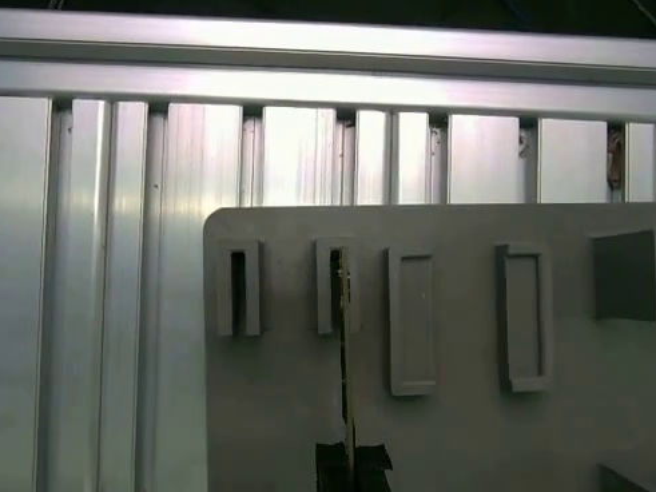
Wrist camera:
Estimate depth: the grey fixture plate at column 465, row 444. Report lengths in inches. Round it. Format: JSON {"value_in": 8}
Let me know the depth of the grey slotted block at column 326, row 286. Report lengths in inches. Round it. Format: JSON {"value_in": 8}
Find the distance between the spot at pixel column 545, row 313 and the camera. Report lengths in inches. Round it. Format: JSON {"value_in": 8}
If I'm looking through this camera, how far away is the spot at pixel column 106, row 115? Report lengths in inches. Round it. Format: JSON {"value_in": 9}
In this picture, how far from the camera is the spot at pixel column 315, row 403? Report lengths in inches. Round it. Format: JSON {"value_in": 8}
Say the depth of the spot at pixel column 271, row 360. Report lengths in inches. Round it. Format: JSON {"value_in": 8}
